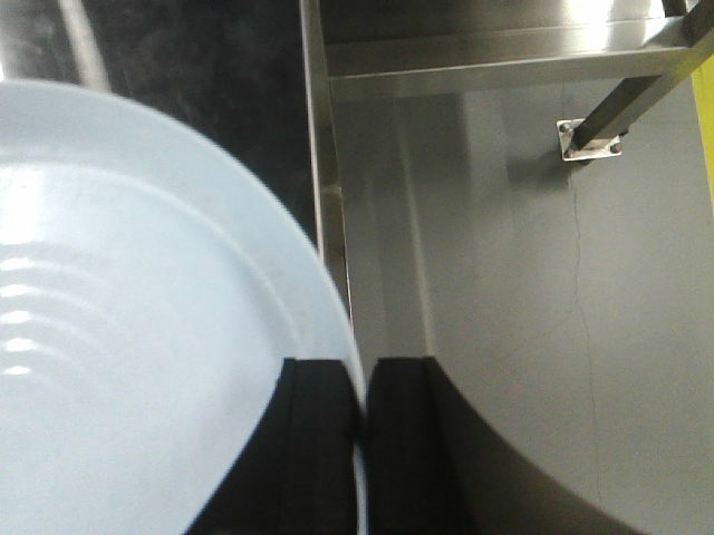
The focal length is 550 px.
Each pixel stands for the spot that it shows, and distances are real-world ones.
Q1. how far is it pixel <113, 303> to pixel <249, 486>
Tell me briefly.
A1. approx 9.3 centimeters

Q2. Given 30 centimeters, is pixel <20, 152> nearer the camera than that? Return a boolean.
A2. True

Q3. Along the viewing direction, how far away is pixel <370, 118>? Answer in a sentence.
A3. It's about 106.3 centimeters away.

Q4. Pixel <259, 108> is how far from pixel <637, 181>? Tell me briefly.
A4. Around 100.4 centimeters, point to point.

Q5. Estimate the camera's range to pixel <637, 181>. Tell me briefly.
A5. Around 102.7 centimeters.

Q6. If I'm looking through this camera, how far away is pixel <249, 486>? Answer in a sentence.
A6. Its depth is about 7.9 centimeters.

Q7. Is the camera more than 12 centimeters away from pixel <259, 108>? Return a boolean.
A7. True

